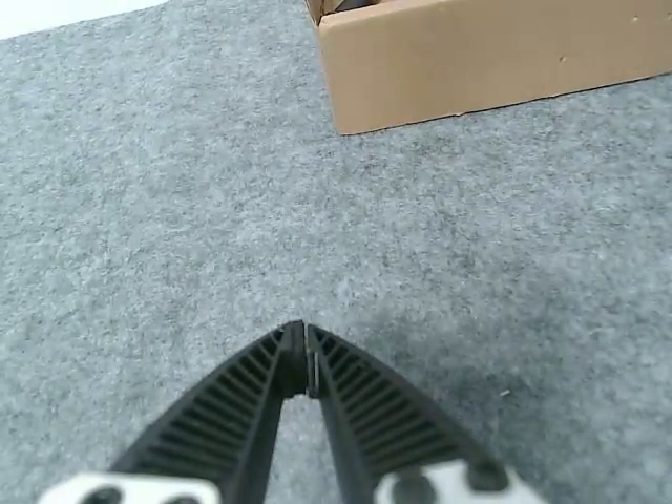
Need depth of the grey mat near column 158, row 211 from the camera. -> 0.256 meters
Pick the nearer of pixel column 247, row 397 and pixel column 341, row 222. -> Pixel column 247, row 397
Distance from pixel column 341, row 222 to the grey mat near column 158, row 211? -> 0.102 meters
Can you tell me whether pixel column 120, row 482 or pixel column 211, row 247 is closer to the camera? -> Pixel column 120, row 482
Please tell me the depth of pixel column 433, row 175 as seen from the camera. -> 0.241 meters
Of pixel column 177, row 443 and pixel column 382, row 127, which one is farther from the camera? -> Pixel column 382, row 127
